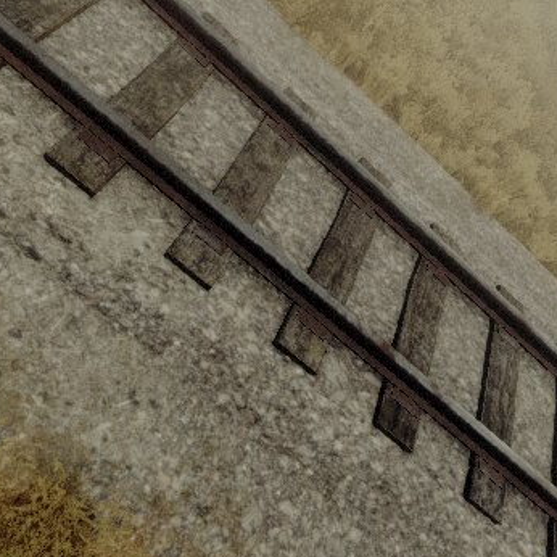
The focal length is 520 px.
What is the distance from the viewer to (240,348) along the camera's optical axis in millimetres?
3526

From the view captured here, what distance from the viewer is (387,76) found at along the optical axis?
6952 millimetres

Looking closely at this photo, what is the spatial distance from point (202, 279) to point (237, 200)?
0.84 m

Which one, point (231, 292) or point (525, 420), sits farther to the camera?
point (525, 420)

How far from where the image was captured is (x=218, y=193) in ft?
13.0

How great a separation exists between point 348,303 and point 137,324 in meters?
1.87

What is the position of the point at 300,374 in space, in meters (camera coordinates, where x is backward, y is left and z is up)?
(-3.73, -0.13, -0.70)

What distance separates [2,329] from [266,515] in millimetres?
2016

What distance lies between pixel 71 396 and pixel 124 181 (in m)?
1.56

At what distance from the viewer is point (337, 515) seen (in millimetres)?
3559

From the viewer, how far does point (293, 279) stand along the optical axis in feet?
12.6

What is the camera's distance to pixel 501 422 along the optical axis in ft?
15.8

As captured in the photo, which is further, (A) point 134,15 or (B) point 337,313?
(A) point 134,15

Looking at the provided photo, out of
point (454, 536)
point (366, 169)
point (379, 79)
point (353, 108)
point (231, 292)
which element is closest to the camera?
point (231, 292)

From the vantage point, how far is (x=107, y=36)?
408 centimetres

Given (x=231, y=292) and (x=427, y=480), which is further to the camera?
(x=427, y=480)

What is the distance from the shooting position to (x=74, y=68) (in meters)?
3.74

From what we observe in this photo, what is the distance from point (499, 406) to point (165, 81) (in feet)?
13.1

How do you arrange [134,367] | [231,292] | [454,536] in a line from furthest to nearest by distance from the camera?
1. [454,536]
2. [231,292]
3. [134,367]

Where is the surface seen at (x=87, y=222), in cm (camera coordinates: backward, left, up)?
(-321, 124, 36)

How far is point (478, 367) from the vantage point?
5080 millimetres

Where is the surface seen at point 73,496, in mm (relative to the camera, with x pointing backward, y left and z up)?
(-2614, 1143, -1217)

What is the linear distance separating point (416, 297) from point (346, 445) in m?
1.69
